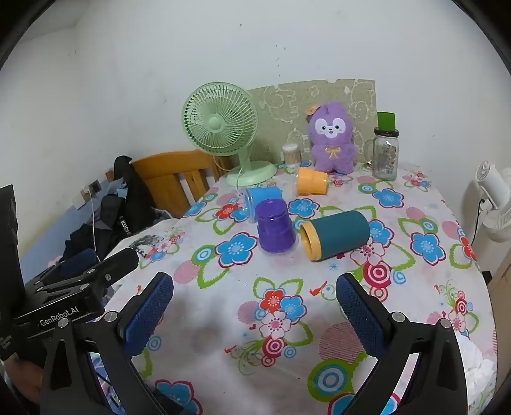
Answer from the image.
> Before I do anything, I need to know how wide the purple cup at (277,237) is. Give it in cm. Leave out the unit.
5.6
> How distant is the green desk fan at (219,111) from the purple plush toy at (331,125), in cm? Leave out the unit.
31.3
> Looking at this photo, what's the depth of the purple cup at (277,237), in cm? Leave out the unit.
31.7
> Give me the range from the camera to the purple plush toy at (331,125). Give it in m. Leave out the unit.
0.489
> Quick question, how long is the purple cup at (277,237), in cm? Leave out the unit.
9.2
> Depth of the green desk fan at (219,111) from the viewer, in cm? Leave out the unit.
44.4
